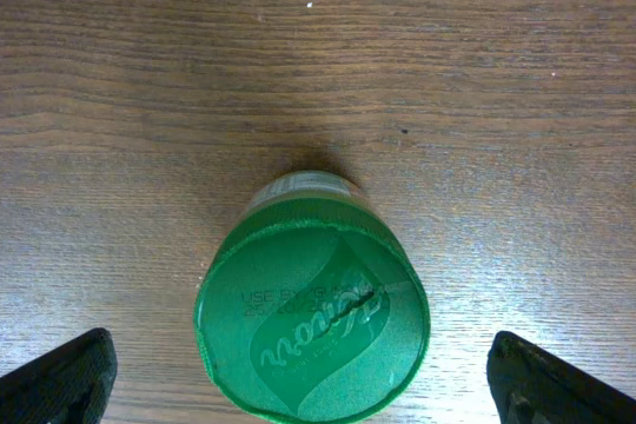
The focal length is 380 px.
side offset from the gripper to the green-lidded jar	Right 0.2 inches
forward distance from the fingertips along the approach axis to the green-lidded jar	0.5 inches
